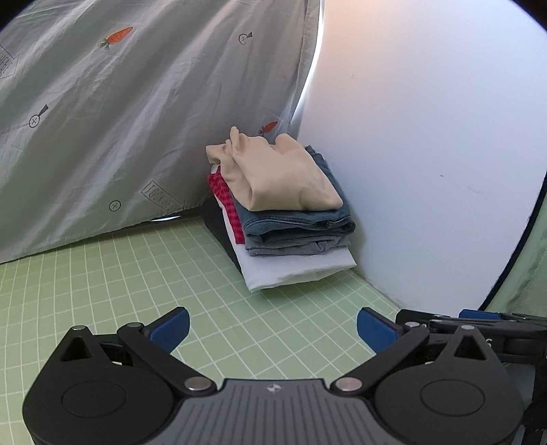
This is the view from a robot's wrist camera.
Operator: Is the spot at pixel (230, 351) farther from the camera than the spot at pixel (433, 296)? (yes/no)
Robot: No.
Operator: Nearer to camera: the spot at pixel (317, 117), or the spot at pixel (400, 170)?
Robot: The spot at pixel (400, 170).
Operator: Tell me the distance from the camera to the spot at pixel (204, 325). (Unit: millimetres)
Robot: About 379 mm.
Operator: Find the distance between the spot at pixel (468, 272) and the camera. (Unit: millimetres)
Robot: About 368 mm.
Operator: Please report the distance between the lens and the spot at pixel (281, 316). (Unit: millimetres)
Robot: About 427 mm.
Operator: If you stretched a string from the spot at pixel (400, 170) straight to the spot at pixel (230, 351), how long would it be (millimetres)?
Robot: About 450 mm.
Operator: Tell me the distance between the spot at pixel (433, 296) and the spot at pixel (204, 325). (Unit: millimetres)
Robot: About 432 mm.
